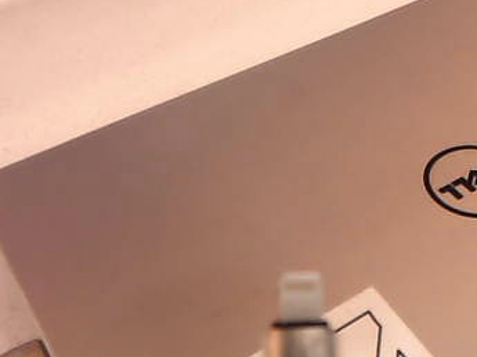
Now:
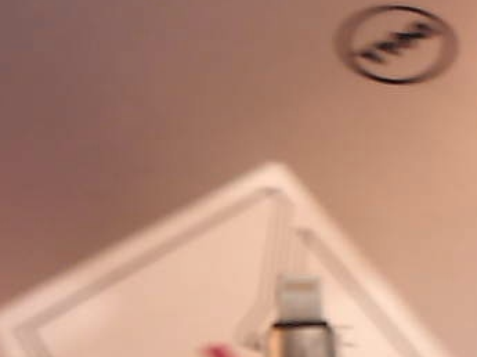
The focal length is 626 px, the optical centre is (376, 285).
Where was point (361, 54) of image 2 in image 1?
[444, 190]
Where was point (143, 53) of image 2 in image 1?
[251, 187]
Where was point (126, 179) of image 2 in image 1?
[239, 302]
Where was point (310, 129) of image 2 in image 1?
[399, 258]
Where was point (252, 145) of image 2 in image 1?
[348, 273]
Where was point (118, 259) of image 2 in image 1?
out of view
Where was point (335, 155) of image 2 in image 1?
[422, 283]
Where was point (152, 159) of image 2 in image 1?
[261, 285]
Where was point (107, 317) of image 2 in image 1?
out of view
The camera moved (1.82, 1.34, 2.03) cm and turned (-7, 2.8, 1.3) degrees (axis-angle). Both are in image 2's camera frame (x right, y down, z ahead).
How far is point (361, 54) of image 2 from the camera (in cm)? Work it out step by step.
Same point in image 1: (444, 190)
Lens distortion: small
Without the rotation = (444, 190) rotated by (7, -2.8, -1.3) degrees = (411, 109)
Disparity in y = 109 - 54 = 55 px
Pixels from centre = 109 - 285 = -176 px
Depth = (focal length * move down - pixels from centre * move ahead) / disparity = (626 * 1.34 - (-176) * 2.03) / 55 = (838.84 - (-357.28)) / 55 = 1196.12 / 55 = 21.7 cm
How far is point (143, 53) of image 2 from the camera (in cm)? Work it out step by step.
Same point in image 1: (251, 187)
Lens distortion: small
Without the rotation = (251, 187) rotated by (7, -2.8, -1.3) degrees = (212, 108)
Disparity in x = 212 - 143 = 69 px
Pixels from centre = 212 - 376 = -164 px
Depth = (focal length * move right - pixels from centre * move ahead) / disparity = (626 * 1.82 - (-164) * 2.03) / 69 = (1139.32 - (-332.92)) / 69 = 1472.24 / 69 = 21.3 cm
